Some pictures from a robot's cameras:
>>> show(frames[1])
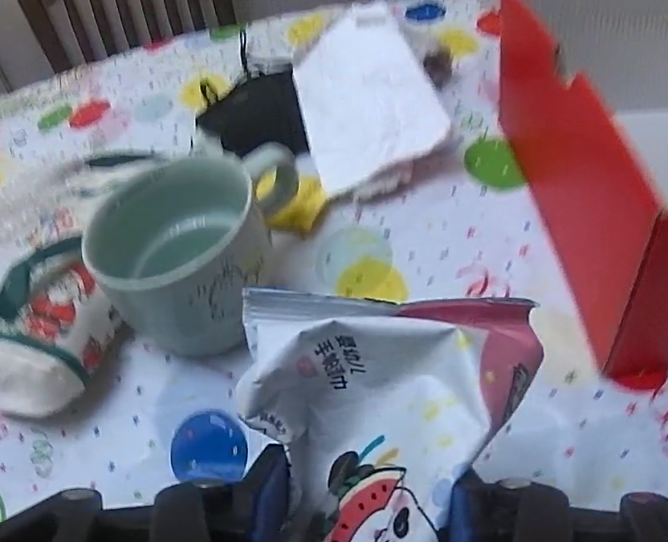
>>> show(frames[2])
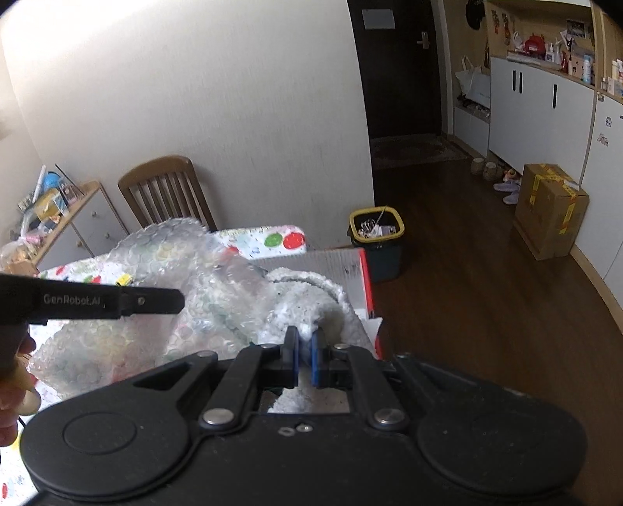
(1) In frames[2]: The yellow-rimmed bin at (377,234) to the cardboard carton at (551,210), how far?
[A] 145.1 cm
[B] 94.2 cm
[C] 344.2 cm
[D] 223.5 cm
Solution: B
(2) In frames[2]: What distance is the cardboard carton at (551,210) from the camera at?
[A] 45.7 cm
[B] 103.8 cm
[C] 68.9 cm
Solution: B
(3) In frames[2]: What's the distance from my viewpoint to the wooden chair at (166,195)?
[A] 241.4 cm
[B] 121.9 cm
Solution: B
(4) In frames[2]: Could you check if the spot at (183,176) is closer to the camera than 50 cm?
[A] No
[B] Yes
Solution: A
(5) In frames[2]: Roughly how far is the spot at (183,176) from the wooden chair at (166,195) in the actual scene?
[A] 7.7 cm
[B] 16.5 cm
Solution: B
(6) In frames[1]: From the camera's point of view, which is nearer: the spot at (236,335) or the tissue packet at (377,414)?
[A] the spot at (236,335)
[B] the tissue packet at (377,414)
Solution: B
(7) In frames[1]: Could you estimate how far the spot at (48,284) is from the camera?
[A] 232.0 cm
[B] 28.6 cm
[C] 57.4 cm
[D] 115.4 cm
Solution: B
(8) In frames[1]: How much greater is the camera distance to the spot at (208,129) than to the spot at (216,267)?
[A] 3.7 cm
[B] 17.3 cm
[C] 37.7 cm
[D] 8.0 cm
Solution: B
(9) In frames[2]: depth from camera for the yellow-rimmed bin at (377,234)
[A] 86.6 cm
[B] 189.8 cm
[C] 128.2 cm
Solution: C
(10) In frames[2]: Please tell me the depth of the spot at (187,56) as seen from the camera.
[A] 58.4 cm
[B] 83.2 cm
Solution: B
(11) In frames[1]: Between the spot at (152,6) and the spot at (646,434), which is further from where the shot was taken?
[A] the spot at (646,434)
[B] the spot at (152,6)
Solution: B
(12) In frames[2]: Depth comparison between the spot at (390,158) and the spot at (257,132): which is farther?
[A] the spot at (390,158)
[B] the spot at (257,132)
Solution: A
